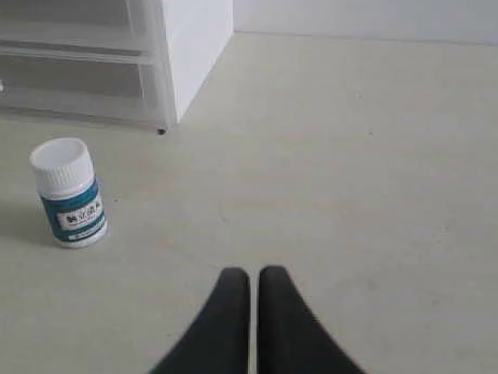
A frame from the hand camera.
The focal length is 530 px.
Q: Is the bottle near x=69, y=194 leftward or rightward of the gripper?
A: left
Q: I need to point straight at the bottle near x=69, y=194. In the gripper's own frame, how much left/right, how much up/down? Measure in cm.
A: 12.0 centimeters to the left / 7.0 centimeters down
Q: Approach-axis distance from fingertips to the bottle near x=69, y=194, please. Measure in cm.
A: 21.7 centimeters
